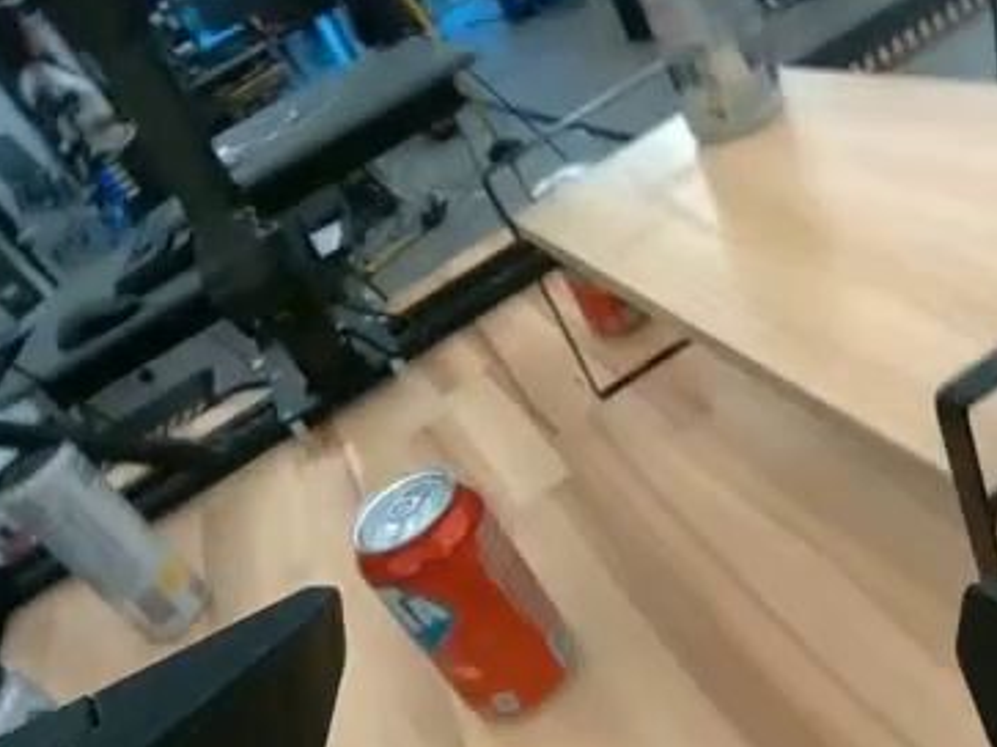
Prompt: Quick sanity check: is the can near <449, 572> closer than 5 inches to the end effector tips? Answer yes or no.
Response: no

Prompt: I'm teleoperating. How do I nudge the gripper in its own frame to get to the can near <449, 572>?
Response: left 2.6 inches, down 4.8 inches and forward 9.8 inches

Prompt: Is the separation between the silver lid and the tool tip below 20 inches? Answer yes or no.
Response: yes

